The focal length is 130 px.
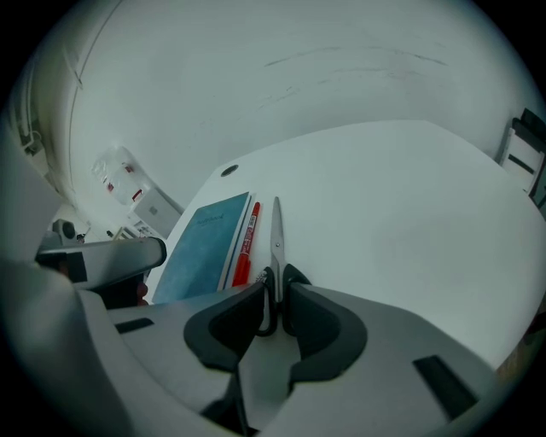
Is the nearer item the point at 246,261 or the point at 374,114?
the point at 246,261

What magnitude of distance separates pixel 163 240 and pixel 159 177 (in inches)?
20.24

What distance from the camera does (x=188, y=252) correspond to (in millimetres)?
184

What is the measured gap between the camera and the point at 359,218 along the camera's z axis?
0.443 ft

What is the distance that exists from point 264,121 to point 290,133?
14.1cm

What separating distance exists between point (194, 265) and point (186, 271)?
0.02 m

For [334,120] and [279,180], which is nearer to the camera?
[279,180]

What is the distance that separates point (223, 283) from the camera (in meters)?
0.13

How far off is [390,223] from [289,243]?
0.12 metres

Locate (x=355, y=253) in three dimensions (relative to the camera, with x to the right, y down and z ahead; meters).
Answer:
(0.080, 0.034, 0.114)

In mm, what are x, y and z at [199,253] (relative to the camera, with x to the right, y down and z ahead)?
(-111, 51, 173)

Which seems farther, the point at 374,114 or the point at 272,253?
the point at 374,114

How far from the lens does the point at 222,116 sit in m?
0.51

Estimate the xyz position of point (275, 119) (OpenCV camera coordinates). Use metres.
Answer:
(0.004, -0.472, 0.521)

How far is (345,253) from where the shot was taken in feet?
0.38

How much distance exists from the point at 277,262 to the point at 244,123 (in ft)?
2.21

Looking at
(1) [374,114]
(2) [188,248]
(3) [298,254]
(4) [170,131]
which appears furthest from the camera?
(4) [170,131]

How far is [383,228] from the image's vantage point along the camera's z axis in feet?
0.38

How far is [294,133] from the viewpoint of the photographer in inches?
22.15

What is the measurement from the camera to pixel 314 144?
1.035 ft

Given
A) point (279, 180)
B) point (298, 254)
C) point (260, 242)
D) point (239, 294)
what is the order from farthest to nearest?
1. point (279, 180)
2. point (260, 242)
3. point (298, 254)
4. point (239, 294)

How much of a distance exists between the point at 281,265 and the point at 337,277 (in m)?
0.06

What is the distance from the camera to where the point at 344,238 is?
0.13m
